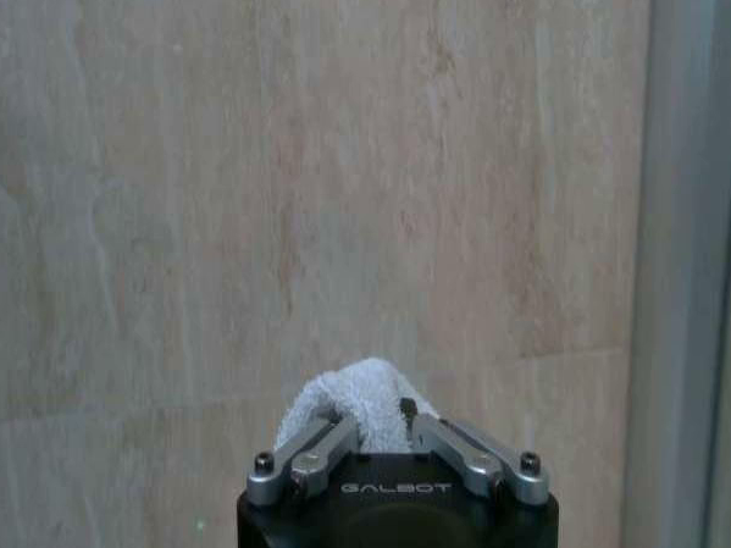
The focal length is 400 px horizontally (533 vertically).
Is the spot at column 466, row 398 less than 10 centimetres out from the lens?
Nope

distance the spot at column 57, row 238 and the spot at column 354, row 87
It comes to 18.7 centimetres.

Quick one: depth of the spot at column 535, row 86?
About 23.8 centimetres.

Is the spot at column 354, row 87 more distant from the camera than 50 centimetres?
Nope

